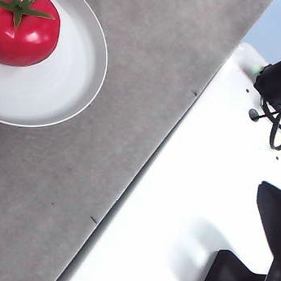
Is the gripper pointing at the tomato @ [15, 22] tightly enough, meaning within 5 cm? -> no
How far is it, along the gripper's heading, from the fingertips to the tomato @ [15, 22] (centimeters)? -> Something like 23.3 cm.
